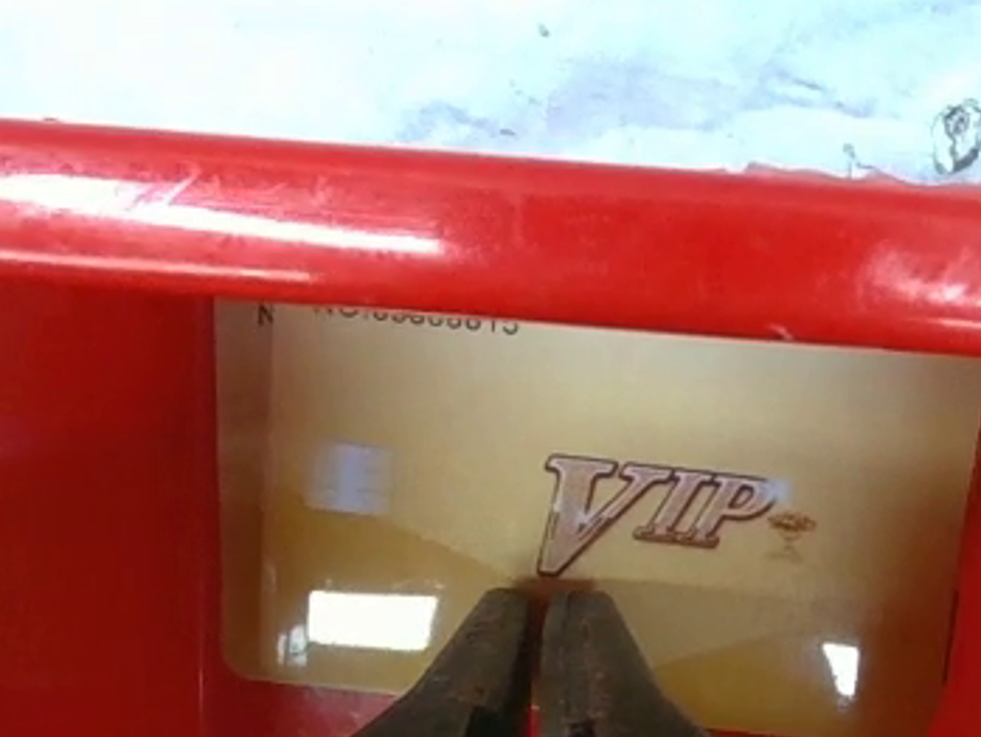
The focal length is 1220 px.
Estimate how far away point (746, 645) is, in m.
0.151
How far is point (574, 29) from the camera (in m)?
0.147
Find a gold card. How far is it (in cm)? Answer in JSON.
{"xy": [726, 476], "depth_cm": 14.6}
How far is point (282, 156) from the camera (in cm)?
7.3
